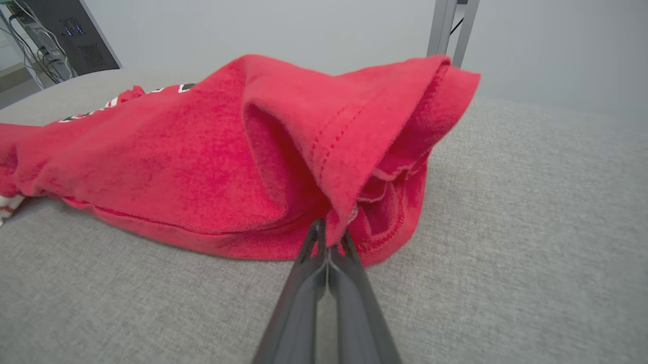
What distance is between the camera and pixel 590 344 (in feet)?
0.290

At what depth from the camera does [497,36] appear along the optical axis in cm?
41.2

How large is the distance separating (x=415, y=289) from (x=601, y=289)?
0.081 m

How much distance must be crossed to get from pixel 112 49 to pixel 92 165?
967 millimetres

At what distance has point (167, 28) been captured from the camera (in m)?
0.637

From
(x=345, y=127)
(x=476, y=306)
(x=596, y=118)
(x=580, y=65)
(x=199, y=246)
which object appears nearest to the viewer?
(x=345, y=127)

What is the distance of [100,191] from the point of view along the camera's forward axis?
0.122m

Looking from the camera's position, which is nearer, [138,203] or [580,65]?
[138,203]

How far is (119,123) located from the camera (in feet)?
0.440

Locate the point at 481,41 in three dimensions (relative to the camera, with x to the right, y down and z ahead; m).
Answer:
(0.276, -0.282, 0.426)

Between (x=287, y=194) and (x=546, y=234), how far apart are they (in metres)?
0.131

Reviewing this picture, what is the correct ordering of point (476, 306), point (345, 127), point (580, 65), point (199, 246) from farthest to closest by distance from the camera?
1. point (580, 65)
2. point (199, 246)
3. point (476, 306)
4. point (345, 127)

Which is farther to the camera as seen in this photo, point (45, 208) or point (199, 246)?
point (45, 208)

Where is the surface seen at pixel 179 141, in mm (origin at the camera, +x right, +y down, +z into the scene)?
(-68, -28, 118)

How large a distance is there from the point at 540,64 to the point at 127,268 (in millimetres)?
616

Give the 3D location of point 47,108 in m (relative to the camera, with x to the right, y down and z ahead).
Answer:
(-0.356, -0.120, 0.302)

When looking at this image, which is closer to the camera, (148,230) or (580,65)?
(148,230)

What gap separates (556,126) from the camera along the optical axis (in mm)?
195

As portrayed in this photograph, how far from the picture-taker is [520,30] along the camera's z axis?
0.393 m

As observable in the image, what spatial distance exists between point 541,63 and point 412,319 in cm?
53.7

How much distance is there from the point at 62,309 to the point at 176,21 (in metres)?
0.751

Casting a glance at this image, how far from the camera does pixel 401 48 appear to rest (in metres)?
0.475

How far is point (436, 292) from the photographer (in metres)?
0.108
